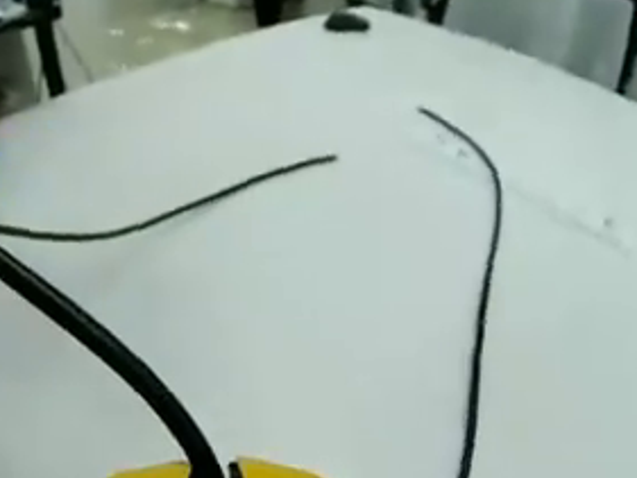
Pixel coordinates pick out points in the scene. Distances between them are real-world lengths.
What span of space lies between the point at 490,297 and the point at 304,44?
25.58 inches

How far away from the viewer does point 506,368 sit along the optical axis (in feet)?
1.05

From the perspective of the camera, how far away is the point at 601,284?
0.40 m

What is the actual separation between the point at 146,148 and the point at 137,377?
0.45 m

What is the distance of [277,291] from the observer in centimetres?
35.9

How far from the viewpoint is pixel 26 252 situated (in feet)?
1.18

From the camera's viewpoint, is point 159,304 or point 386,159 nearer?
point 159,304

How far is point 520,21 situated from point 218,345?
3.523 feet

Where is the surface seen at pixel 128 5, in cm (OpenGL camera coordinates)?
(-177.8, 235.2, -409.1)

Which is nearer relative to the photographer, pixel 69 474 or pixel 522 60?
pixel 69 474

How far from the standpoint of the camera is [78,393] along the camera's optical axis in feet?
0.88

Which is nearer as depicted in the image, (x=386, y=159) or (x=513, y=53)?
(x=386, y=159)

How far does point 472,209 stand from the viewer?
470 mm

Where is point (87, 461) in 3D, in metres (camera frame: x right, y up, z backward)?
(-0.126, -0.132, -0.233)

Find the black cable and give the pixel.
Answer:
(109, 338)

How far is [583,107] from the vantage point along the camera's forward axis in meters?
0.77

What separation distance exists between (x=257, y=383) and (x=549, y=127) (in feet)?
1.98

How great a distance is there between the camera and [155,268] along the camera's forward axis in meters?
0.36
